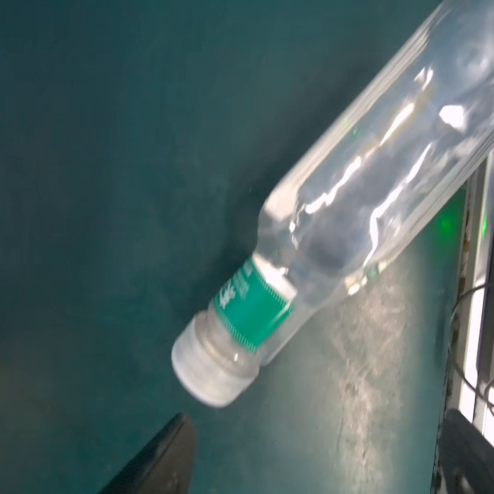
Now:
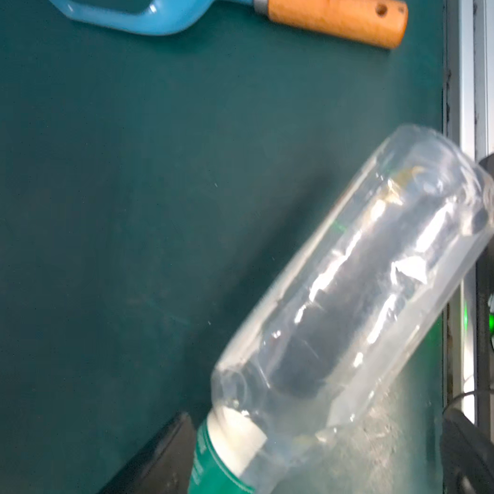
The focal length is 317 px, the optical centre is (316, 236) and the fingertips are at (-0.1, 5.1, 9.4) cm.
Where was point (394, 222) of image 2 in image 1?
[443, 75]
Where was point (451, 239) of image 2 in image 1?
out of view
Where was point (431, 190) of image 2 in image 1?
[482, 47]
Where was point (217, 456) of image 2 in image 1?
[264, 279]
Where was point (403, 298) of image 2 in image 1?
[444, 144]
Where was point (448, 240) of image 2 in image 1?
[493, 92]
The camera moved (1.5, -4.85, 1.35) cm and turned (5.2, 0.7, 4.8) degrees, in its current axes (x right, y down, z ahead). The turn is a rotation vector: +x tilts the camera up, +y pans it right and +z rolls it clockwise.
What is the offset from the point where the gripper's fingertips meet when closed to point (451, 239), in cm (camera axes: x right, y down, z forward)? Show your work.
In image 1: out of view, so can't triangulate
Depth by eye ≈ 13.0 cm
Right of the camera = (x - centre x) * depth / focal length = (451 - 316) * 13.0 / 317 = 5.5 cm
Down from the camera = (y - centre y) * depth / focal length = (239 - 236) * 13.0 / 317 = 0.1 cm
Offset = (right, down, depth) - fingertips = (5.5, 0.1, 13.0) - (-0.1, 5.1, 9.4) = (5.6, -5.0, 3.6) cm
Between the fingers? no
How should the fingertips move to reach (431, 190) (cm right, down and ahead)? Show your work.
In image 1: (482, 47)
Lens distortion: small, but non-square pixels can throw off triangulation
Depth by eye ≈ 13.2 cm
Right of the camera = (x - centre x) * depth / focal length = (431 - 316) * 13.2 / 317 = 4.8 cm
Down from the camera = (y - centre y) * depth / focal length = (190 - 236) * 13.2 / 317 = -1.9 cm
Offset = (right, down, depth) - fingertips = (4.8, -1.9, 13.2) - (-0.1, 5.1, 9.4) = (4.9, -7.0, 3.8) cm
Between the fingers? no
